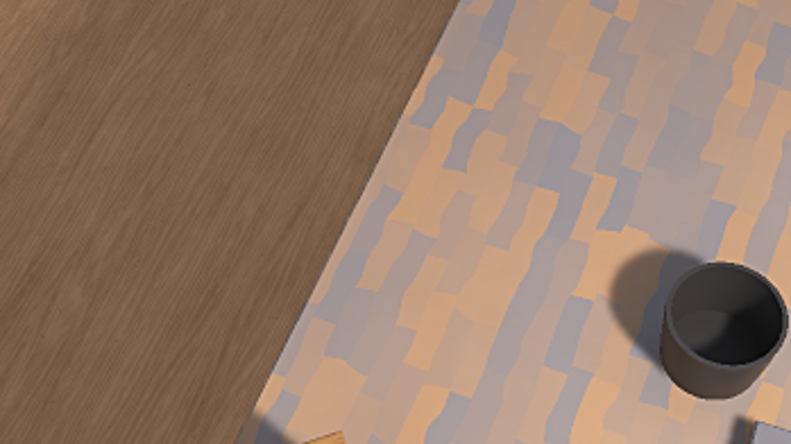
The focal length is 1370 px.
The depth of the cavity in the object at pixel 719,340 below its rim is 3.9 centimetres.
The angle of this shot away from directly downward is 32°.
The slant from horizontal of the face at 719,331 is 0°.
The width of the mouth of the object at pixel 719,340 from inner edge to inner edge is 5.4 centimetres.
